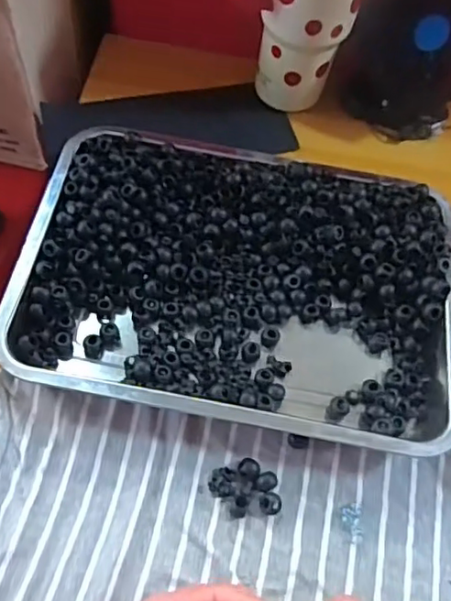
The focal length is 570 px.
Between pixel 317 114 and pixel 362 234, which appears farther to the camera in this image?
pixel 317 114

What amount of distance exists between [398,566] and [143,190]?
1.163 ft

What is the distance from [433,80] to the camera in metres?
0.568

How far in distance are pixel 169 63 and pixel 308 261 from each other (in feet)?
0.922

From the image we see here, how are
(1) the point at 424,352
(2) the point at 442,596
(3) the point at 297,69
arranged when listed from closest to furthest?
(2) the point at 442,596 < (1) the point at 424,352 < (3) the point at 297,69

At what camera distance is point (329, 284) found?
49.5cm

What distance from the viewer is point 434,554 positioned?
0.403 m

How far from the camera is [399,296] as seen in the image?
48.1 cm

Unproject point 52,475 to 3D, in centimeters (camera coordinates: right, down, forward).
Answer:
(-12.6, 12.8, 40.2)

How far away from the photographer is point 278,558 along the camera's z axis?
1.278 ft

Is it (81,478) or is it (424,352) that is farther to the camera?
(424,352)

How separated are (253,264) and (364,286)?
0.309 feet

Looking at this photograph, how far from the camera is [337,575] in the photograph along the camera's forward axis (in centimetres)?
38.8

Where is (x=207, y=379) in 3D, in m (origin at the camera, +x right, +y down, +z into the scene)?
(-0.014, 0.061, 0.434)

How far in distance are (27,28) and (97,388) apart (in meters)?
0.343

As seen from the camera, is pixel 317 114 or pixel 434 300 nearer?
pixel 434 300

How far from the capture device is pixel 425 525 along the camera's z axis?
16.21 inches

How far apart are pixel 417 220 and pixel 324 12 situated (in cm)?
19.2

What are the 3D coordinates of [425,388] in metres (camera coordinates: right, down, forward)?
(0.155, 0.069, 0.450)

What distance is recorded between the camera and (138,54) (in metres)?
0.615

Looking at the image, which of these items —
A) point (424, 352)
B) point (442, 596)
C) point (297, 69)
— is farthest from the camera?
point (297, 69)

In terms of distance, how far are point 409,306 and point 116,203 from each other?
254 millimetres

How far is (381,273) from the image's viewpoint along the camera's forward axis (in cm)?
48.6
